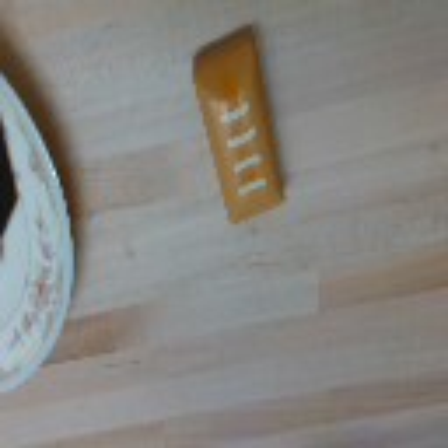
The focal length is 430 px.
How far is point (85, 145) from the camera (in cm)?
32.8
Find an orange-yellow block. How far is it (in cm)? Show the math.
Position in the image: (239, 124)
Edges: (207, 131), (269, 119)
Size in pixels = √((269 - 207)² + (131 - 119)²) = 63 px
Real size ≈ 4.4 cm
Depth = focal length × real size / size in pixels = 430 × 4.4 / 63 = 30.0 cm
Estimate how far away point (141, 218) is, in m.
0.347
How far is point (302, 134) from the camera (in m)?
0.325
